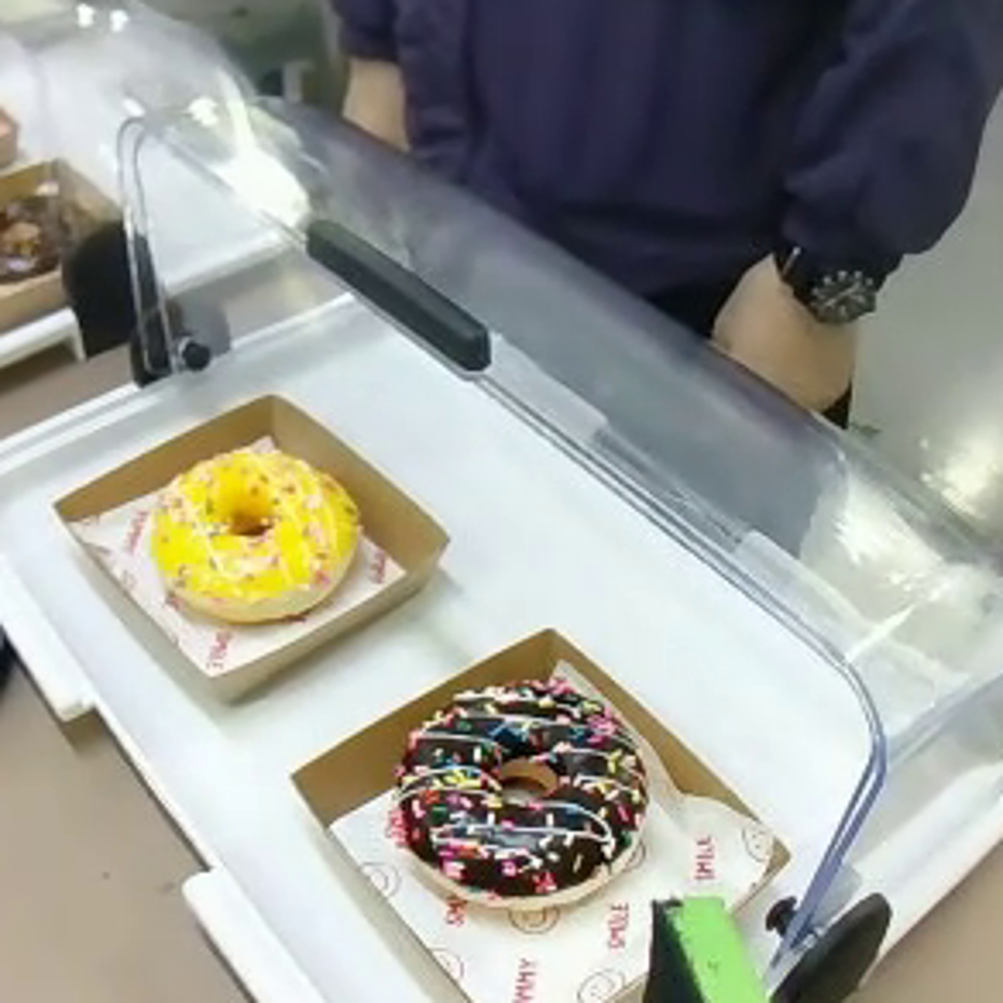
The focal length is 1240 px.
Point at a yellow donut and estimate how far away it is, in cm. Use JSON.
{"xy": [259, 534], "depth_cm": 57.5}
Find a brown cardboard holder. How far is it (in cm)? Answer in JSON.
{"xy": [396, 516], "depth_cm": 56.7}
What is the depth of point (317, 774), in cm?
46.5
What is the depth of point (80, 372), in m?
0.703
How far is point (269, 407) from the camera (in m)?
0.624
